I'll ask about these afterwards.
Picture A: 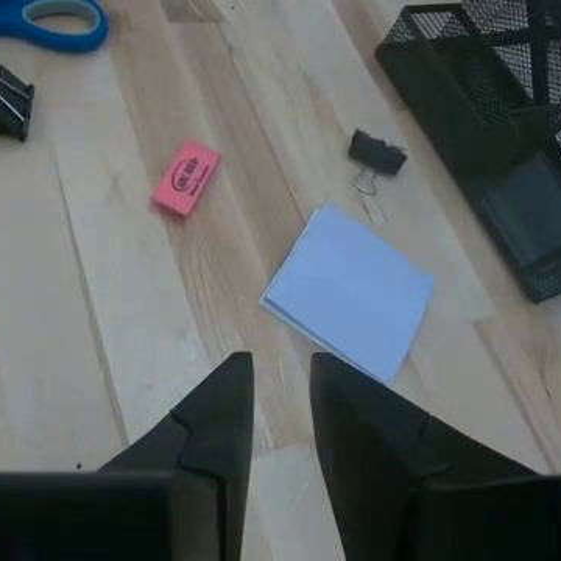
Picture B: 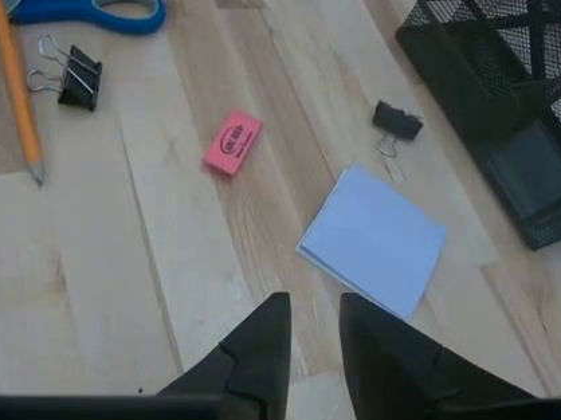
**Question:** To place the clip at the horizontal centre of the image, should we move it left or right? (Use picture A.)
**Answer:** Right

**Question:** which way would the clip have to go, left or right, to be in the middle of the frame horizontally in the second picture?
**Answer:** Right

